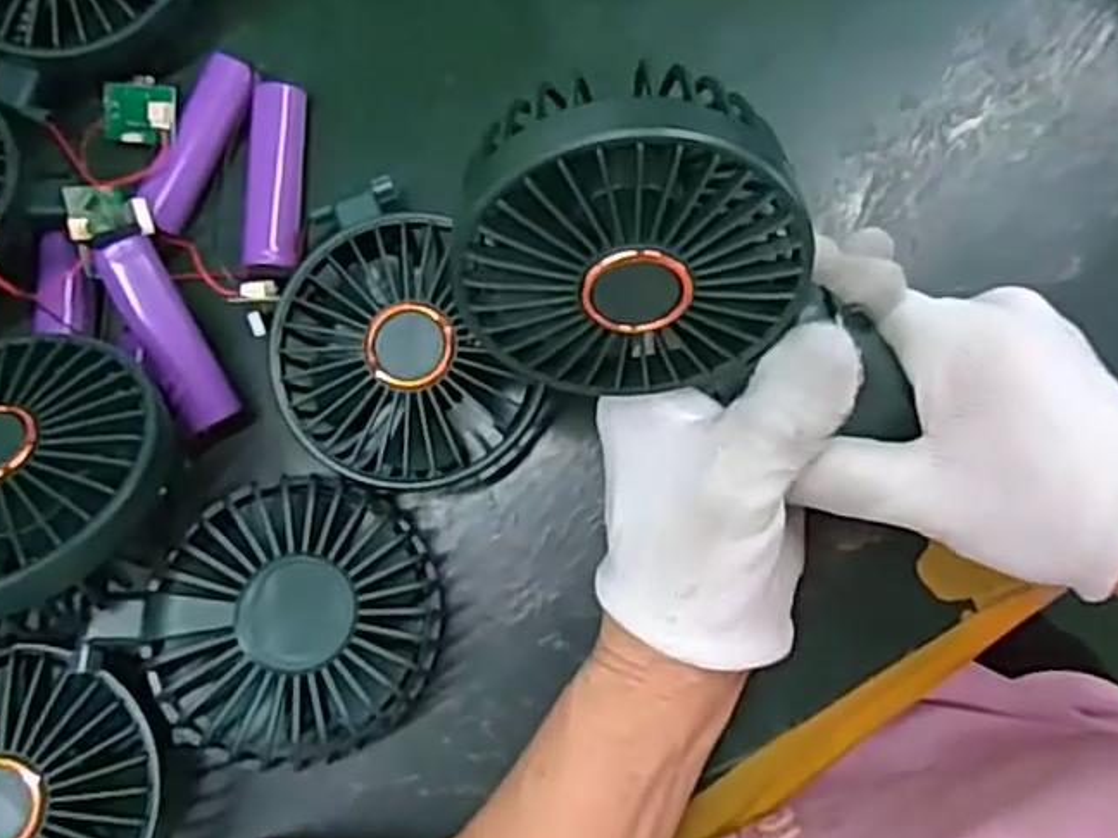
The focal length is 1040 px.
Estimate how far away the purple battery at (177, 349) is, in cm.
33.8
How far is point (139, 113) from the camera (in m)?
0.357
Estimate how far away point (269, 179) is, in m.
0.361
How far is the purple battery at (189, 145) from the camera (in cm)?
37.0
